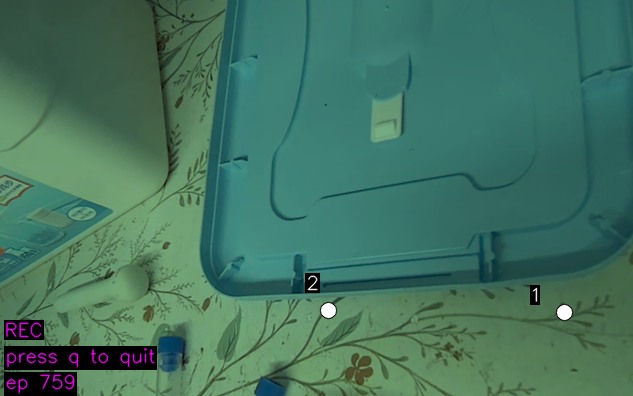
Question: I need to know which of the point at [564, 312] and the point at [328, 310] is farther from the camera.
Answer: the point at [328, 310]

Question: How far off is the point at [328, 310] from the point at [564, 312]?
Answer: approx. 0.120 m

